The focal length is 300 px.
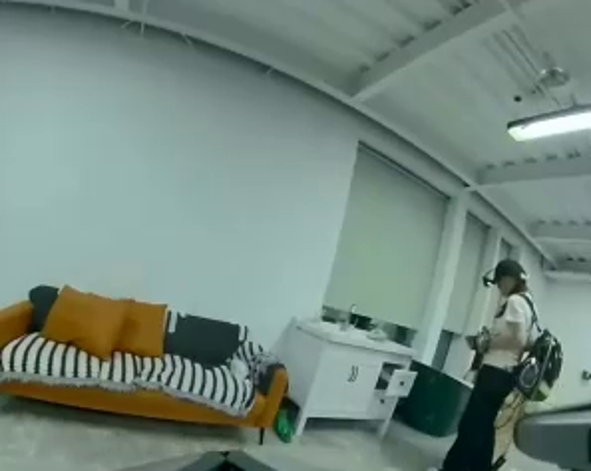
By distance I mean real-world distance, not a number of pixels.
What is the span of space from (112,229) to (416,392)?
260.6 cm

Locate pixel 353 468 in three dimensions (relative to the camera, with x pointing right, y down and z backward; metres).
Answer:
(0.395, 1.256, -1.406)

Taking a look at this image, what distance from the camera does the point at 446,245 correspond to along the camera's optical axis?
2.915m

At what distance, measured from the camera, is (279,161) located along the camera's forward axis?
2.056 metres

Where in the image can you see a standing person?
(498, 380)

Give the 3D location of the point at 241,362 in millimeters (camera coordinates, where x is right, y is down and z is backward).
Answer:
(-271, 685, -1514)

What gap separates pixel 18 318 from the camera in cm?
102.8

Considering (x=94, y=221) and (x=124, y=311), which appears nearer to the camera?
(x=124, y=311)

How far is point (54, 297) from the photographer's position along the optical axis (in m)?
1.284

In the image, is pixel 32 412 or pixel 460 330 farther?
pixel 460 330

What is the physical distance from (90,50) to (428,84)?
2169mm

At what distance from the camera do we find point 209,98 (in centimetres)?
185.7

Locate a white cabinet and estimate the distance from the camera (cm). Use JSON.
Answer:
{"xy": [351, 372], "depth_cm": 180.7}

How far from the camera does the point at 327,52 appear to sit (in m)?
1.988

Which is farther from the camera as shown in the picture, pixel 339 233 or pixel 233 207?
pixel 339 233

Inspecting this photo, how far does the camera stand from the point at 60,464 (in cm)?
69.5

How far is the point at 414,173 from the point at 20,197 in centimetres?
295.3

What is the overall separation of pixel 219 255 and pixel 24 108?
151.6 cm

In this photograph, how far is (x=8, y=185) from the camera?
1252mm

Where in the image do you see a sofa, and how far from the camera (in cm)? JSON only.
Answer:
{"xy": [128, 360], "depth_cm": 121.9}
